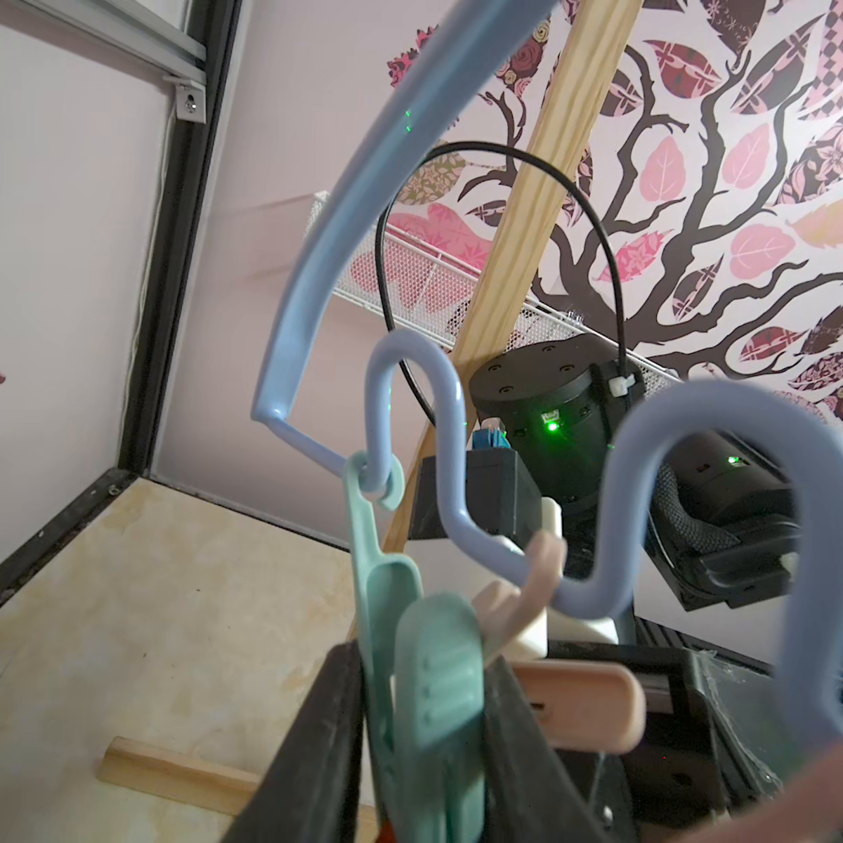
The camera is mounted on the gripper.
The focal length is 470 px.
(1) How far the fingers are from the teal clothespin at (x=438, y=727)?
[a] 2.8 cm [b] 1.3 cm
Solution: [a]
